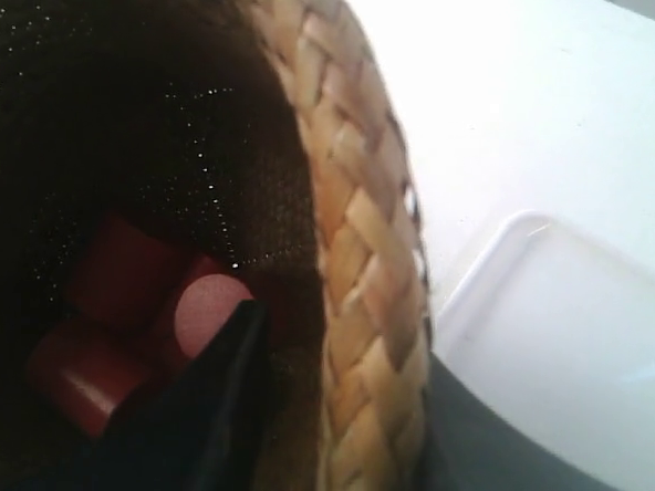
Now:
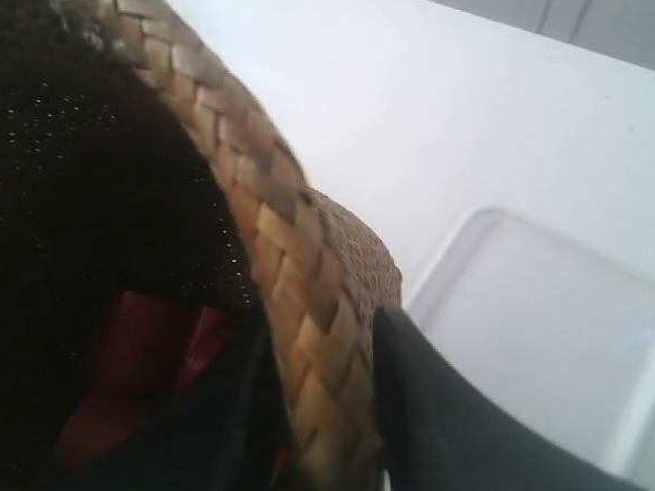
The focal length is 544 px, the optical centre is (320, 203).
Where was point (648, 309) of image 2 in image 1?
out of view
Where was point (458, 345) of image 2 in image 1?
[522, 387]
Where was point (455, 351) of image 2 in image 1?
[517, 395]
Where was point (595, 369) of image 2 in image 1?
out of view
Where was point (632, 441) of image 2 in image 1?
out of view
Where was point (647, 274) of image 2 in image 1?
out of view
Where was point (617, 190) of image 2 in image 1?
out of view
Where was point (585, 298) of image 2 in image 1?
out of view
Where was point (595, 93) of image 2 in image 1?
out of view
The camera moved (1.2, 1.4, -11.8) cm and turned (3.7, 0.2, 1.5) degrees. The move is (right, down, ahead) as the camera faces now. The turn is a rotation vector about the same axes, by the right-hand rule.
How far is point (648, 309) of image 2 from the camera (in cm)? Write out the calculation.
Same point in image 1: out of view, so can't triangulate
Depth ≈ 44.7 cm
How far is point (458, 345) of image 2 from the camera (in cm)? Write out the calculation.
Same point in image 1: (522, 387)
Lens distortion: small
With the camera's turn undone = (522, 387) rotated by (-3.7, -0.2, -1.5) degrees = (530, 421)
Disparity in y = 421 - 345 = 76 px
Pixels from centre = 421 - 203 = 218 px
Depth = (focal length · move down - pixels from centre · move ahead) / disparity = (544 · 1.4 - 218 · (-11.8)) / 76 = (761.6 - (-2572.4)) / 76 = 3334 / 76 = 43.9 cm
